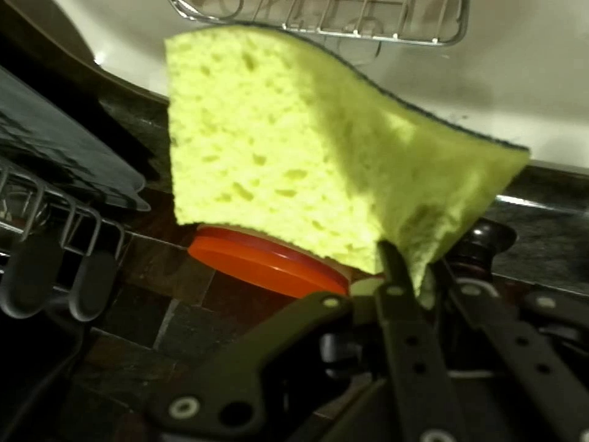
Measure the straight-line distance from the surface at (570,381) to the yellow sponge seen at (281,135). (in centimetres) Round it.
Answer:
12 centimetres.
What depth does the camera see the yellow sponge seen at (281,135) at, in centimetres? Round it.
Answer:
17 centimetres.
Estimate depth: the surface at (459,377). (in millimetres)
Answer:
93 millimetres.
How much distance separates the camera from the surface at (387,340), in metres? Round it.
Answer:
0.10 metres.
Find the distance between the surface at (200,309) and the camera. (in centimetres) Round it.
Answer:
42 centimetres.
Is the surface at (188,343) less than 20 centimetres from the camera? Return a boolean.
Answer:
False
